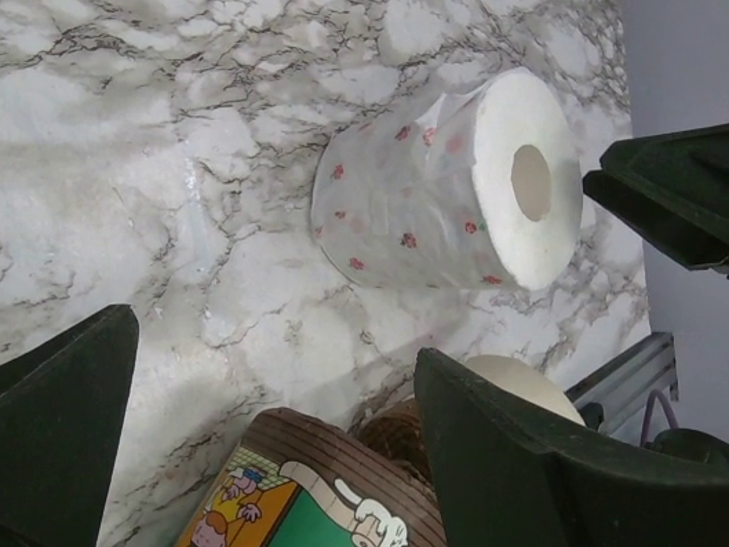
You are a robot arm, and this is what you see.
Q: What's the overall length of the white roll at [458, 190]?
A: around 15.2 centimeters
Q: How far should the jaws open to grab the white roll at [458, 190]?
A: around 10.0 centimeters
